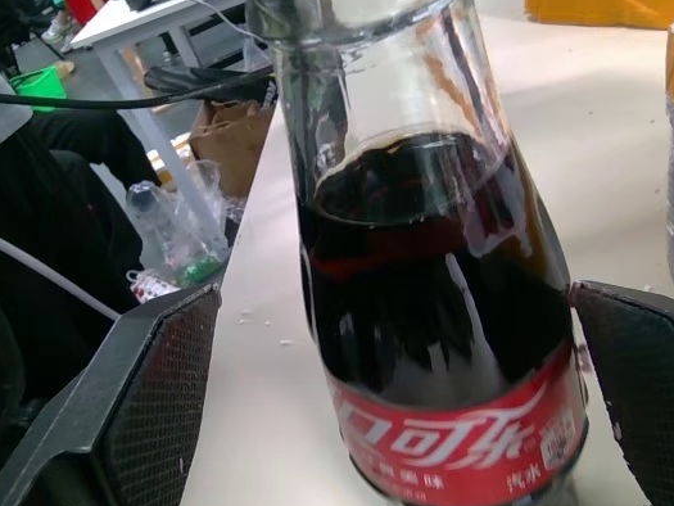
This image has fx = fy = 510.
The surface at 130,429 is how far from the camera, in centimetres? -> About 6.1cm from the camera.
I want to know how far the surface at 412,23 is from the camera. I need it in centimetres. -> Roughly 7.4cm.
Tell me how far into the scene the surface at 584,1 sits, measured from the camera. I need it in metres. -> 0.413m or so.
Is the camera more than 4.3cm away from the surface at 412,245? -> yes
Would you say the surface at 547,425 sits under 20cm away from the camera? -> yes
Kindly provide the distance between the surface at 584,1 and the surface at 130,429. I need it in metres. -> Approximately 0.471m.
